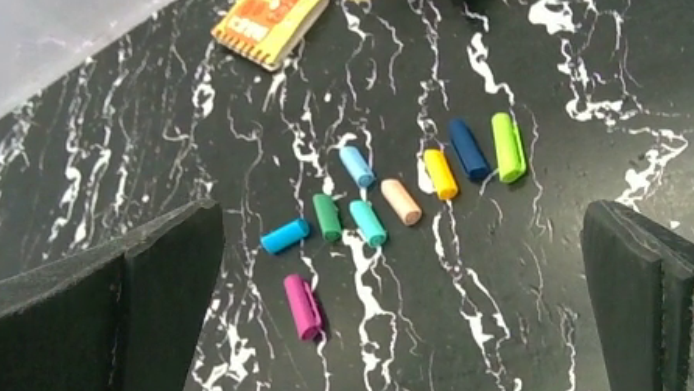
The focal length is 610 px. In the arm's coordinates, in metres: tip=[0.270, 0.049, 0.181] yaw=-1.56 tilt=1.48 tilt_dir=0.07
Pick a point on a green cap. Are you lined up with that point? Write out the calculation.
Green cap: at (512, 164)
Where the gripper would land, going straight down: (603, 358)
Offset right in the picture ≈ -0.030 m
Offset up in the picture ≈ 0.104 m
Picture right, in the arm's axes = (cos(yaw), sin(yaw)) = (cos(-1.56), sin(-1.56)) = (0.011, -1.000)
Picture up, in the arm's axes = (-sin(yaw), cos(yaw)) = (1.000, 0.011)
Move = offset right × picture right + offset up × picture up = -0.030 × (0.011, -1.000) + 0.104 × (1.000, 0.011) = (0.104, 0.031) m
Goal = tip + move = (0.270, 0.049) + (0.104, 0.031) = (0.374, 0.080) m
Length of the move = √(0.104² + 0.031²) = 0.109 m
Lined up (within 0.02 m)? 0.109 ≥ 0.02, so no
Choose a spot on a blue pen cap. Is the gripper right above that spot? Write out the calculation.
Blue pen cap: at (467, 148)
Where the gripper would land, going straight down: (603, 358)
Offset right in the picture ≈ -0.056 m
Offset up in the picture ≈ 0.123 m
Picture right, in the arm's axes = (cos(yaw), sin(yaw)) = (cos(-1.56), sin(-1.56)) = (0.011, -1.000)
Picture up, in the arm's axes = (-sin(yaw), cos(yaw)) = (1.000, 0.011)
Move = offset right × picture right + offset up × picture up = -0.056 × (0.011, -1.000) + 0.123 × (1.000, 0.011) = (0.122, 0.057) m
Goal = tip + move = (0.270, 0.049) + (0.122, 0.057) = (0.392, 0.106) m
Length of the move = √(0.122² + 0.057²) = 0.135 m
Lined up (within 0.02 m)? 0.135 ≥ 0.02, so no
